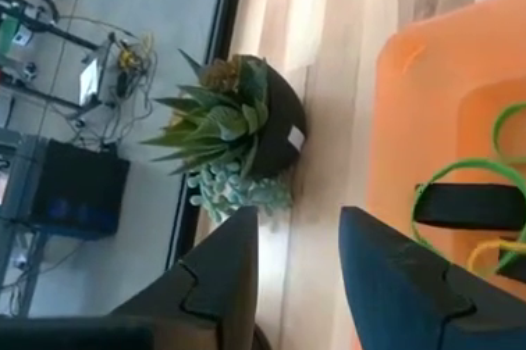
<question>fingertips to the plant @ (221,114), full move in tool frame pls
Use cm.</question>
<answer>Left 3.5cm / down 2.5cm / forward 18.7cm</answer>
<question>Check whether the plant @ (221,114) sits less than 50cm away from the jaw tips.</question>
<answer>Yes</answer>
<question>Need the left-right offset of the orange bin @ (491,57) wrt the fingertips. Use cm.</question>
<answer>Right 11.2cm</answer>
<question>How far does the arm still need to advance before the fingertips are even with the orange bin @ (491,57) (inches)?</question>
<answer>5.6in</answer>
